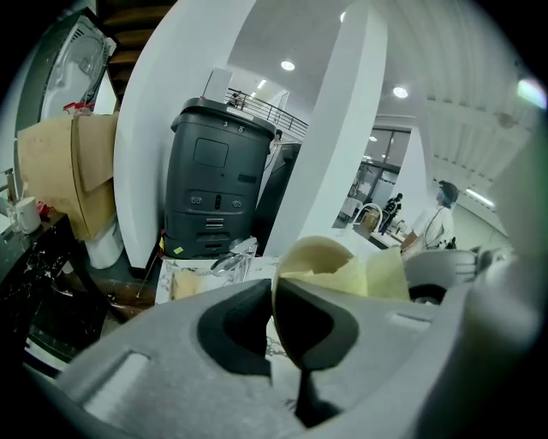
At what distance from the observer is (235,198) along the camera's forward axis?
72.8 centimetres

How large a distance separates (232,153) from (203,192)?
0.830 ft

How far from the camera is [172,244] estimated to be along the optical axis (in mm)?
667

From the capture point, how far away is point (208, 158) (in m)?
0.558

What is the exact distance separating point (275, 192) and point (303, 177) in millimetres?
469

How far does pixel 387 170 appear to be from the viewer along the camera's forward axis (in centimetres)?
420.3

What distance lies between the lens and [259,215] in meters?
1.230

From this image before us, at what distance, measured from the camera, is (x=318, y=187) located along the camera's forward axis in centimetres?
51.2

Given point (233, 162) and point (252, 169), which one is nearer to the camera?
point (233, 162)

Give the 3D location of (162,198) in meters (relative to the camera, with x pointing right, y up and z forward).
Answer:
(-0.813, 0.133, 0.774)

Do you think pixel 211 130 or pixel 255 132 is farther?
pixel 255 132

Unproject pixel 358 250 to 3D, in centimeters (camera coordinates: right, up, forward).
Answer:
(67.2, -27.0, 89.4)

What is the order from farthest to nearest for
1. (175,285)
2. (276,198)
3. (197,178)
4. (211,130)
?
(276,198) → (197,178) → (211,130) → (175,285)

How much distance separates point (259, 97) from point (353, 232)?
6.315m

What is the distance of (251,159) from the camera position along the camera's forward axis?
67.5 cm

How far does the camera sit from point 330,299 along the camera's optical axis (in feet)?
0.210

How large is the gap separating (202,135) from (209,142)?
0.160ft
